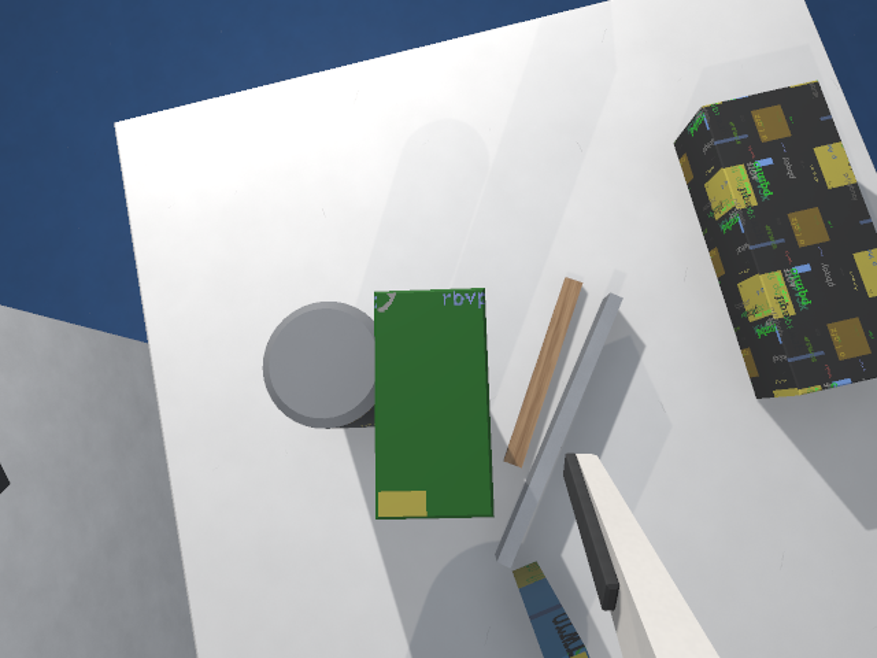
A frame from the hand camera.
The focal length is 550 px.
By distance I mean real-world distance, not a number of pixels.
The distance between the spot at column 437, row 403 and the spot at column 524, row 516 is 20.7 centimeters.
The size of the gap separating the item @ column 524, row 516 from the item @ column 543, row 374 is 0.6 centimeters.
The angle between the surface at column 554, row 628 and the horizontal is 90°.
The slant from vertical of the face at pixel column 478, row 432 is 90°.
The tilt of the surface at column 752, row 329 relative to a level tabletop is 90°.
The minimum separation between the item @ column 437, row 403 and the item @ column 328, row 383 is 0.6 centimeters.
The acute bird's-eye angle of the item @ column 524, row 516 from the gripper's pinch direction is 64°.
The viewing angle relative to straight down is 10°.
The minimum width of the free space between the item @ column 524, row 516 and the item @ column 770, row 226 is 6.9 centimeters.
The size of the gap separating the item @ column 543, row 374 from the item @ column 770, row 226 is 8.6 centimeters.
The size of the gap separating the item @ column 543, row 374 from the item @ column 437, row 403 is 1.9 centimeters.
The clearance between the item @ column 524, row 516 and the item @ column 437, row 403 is 3.5 centimeters.
